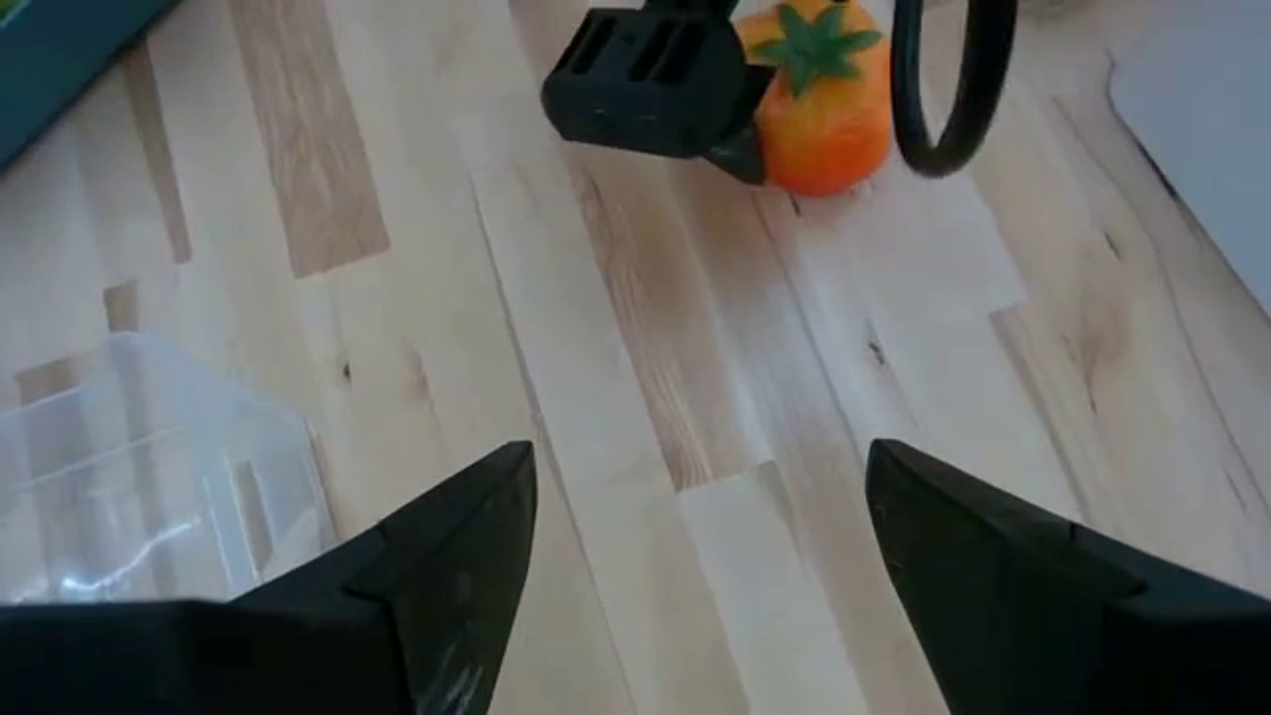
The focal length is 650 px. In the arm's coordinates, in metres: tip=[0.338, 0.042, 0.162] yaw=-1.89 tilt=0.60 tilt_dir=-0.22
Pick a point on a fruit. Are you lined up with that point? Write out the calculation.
Fruit: at (823, 118)
Where the gripper would land if lowered straight down: (694, 502)
Offset right in the image ≈ 0.050 m
Offset up in the image ≈ 0.140 m
Image right, in the arm's axes = (cos(yaw), sin(yaw)) = (cos(-1.89), sin(-1.89)) = (-0.314, -0.949)
Image up, in the arm's axes = (-sin(yaw), cos(yaw)) = (0.949, -0.314)
Move = offset right · image right + offset up · image up = 0.050 · (-0.314, -0.949) + 0.140 · (0.949, -0.314) = (0.117, -0.091) m
Target = tip + move = (0.338, 0.042) + (0.117, -0.091) = (0.455, -0.049) m
Distance to move = √(0.117² + (-0.091)²) = 0.148 m
Lined up (within 0.02 m)? 0.148 ≥ 0.02, so no
